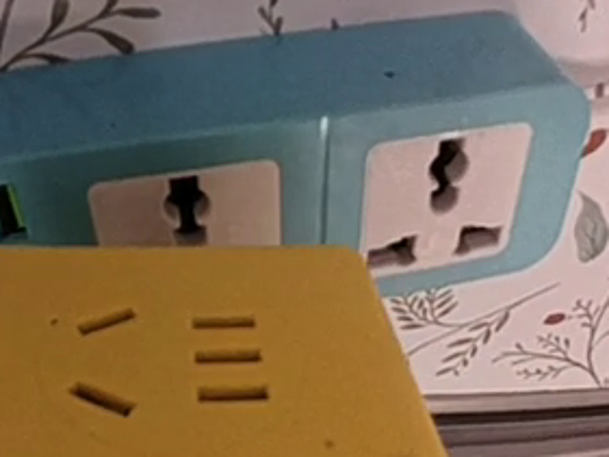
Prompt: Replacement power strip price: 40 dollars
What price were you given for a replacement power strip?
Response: The replacement power strip costs 40 dollars.

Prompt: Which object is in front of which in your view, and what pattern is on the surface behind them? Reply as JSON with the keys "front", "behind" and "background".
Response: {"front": "yellow socket block", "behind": "teal power strip", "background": "leaf and branch pattern"}

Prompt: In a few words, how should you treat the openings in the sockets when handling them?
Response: Keep metal tips out of them

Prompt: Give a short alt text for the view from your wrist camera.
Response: Yellow and teal socket blocks up close

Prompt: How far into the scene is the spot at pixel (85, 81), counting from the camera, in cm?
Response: The spot at pixel (85, 81) has a depth from the camera of 13.2 cm.

